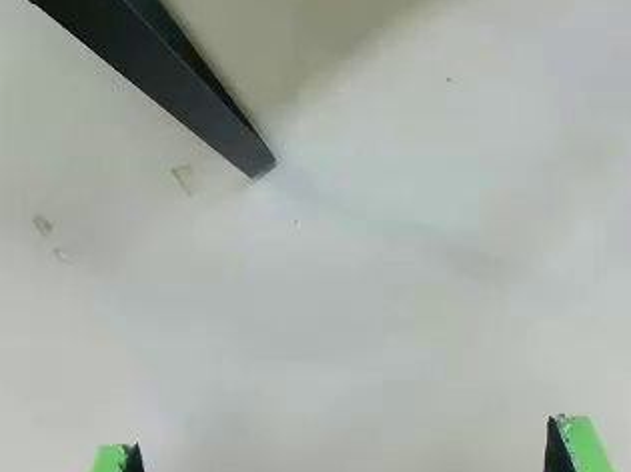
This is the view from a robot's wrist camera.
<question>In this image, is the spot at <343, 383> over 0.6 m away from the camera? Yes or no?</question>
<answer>No</answer>
